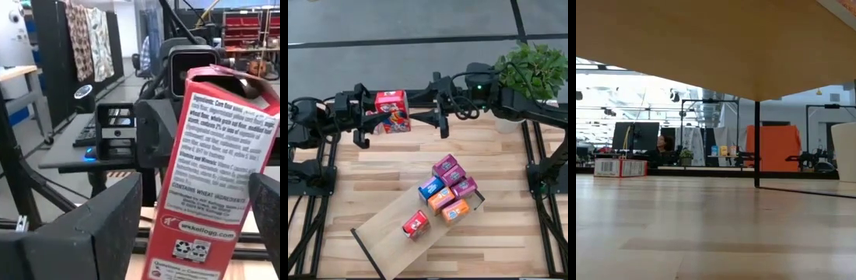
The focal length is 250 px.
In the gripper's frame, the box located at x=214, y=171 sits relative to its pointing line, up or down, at 0.3 centimetres up.
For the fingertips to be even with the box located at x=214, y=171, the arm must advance 0.8 centimetres.
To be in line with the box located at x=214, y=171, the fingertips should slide 0.7 centimetres to the right.
